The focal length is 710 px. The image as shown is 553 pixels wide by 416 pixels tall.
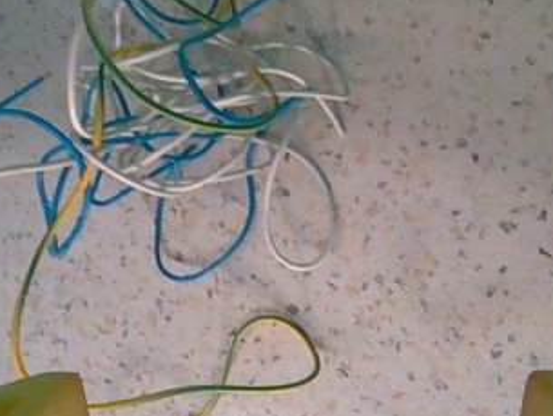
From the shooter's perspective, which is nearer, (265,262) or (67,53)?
(265,262)

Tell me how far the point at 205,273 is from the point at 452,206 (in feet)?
0.28

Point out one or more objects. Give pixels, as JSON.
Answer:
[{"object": "cables", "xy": [173, 102]}]

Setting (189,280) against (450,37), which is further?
(189,280)

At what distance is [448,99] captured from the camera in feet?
0.67

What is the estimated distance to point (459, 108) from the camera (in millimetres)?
202

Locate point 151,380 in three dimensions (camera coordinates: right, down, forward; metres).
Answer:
(-0.042, 0.058, 0.248)

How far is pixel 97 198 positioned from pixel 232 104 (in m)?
0.07

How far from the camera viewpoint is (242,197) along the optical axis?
235mm

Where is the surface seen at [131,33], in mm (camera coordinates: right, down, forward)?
(-53, -64, 259)

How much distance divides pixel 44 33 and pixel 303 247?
14.1 cm

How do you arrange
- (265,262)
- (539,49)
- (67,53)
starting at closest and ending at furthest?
(539,49) < (265,262) < (67,53)

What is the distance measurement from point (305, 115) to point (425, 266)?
0.197 ft

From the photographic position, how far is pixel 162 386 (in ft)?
0.81

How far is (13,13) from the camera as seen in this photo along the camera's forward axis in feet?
0.94

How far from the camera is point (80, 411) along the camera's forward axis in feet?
0.31

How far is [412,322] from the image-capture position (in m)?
0.21

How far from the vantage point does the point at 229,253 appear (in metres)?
0.23
